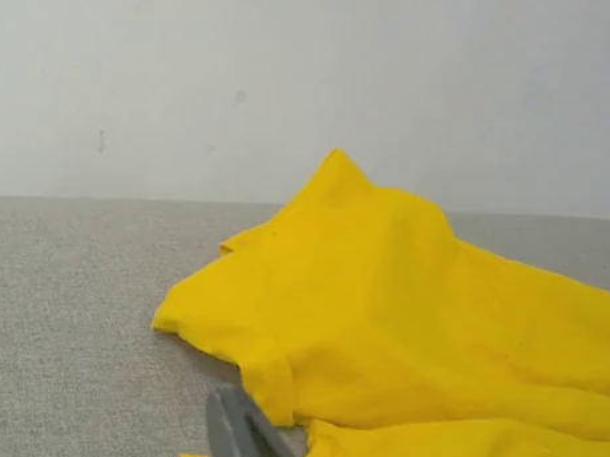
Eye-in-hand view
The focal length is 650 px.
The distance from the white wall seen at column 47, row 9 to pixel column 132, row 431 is 16.0 in.
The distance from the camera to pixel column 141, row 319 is 11.5 in.
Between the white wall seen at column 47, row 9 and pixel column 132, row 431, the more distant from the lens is the white wall seen at column 47, row 9.
